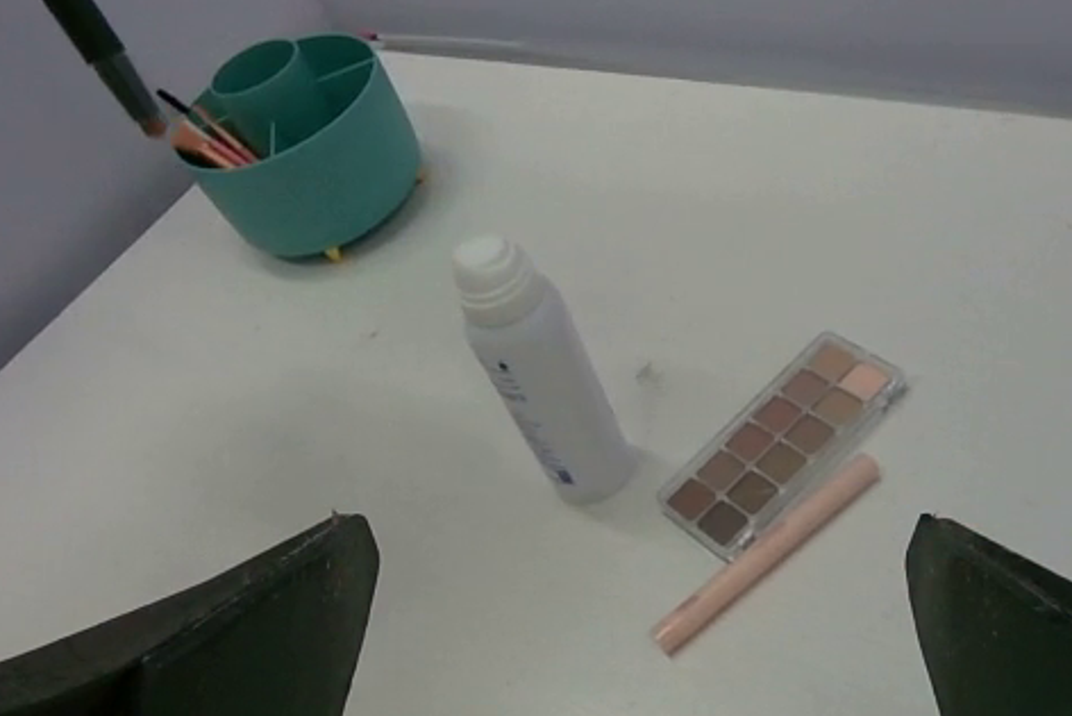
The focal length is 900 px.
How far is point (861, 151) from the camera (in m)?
0.557
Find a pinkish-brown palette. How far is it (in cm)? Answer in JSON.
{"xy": [811, 414], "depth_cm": 44.2}
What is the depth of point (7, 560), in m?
0.528
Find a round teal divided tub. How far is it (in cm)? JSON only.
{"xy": [312, 101], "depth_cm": 58.2}
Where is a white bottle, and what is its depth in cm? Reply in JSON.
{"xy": [523, 339], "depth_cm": 35.8}
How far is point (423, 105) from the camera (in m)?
0.726
